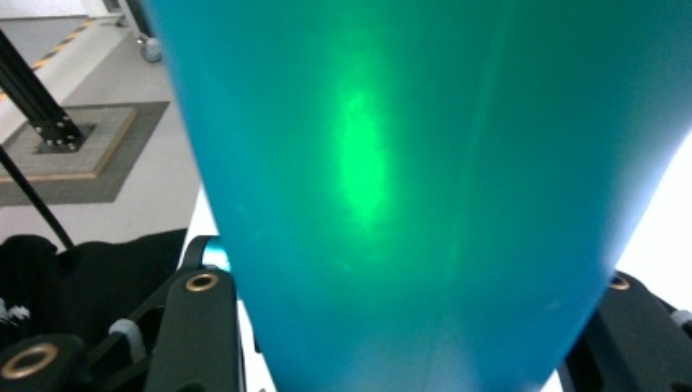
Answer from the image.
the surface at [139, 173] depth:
130 cm
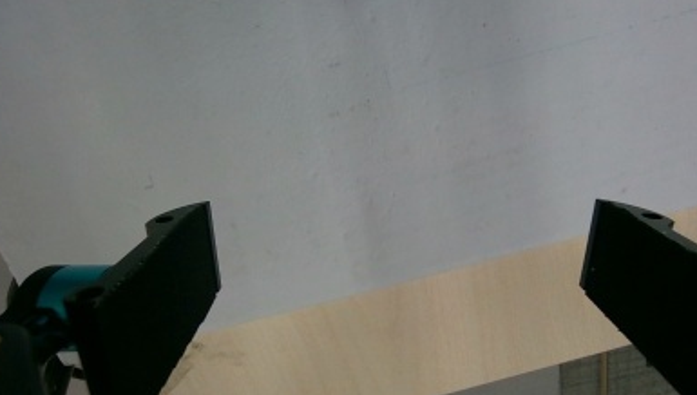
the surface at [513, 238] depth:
26 cm
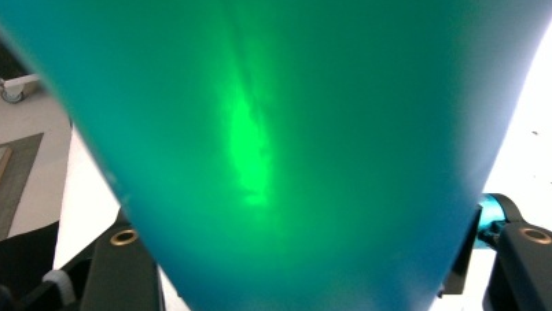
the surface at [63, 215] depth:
19 cm
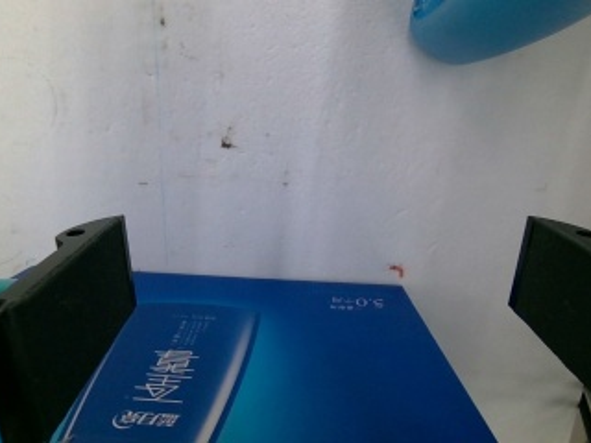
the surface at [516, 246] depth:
26 cm
